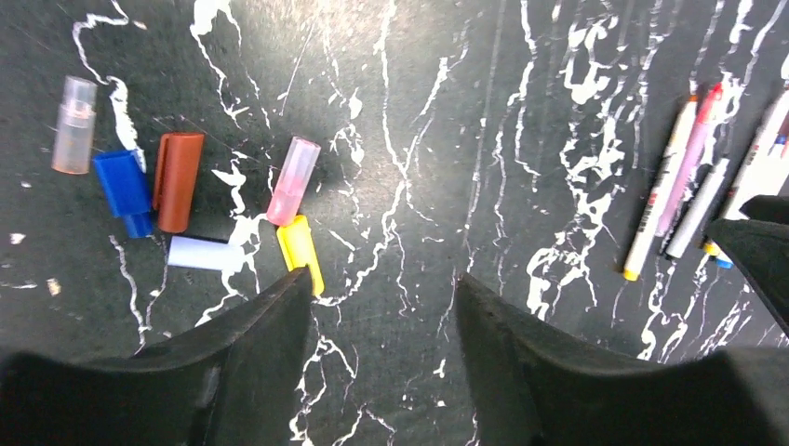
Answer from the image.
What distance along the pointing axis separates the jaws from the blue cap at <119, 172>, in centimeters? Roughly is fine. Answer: Approximately 3 cm
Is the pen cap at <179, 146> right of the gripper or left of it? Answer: Left
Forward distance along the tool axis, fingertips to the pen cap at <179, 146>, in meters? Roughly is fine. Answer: Approximately 0.04 m
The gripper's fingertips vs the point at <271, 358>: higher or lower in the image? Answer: Higher
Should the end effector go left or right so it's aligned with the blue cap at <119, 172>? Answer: Left
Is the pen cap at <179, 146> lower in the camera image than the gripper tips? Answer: No
